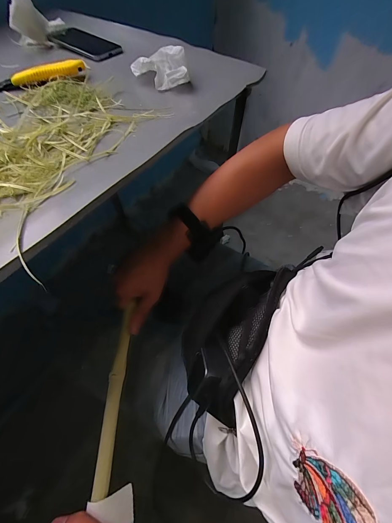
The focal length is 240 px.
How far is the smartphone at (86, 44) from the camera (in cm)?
51.8
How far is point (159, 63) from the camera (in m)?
0.395
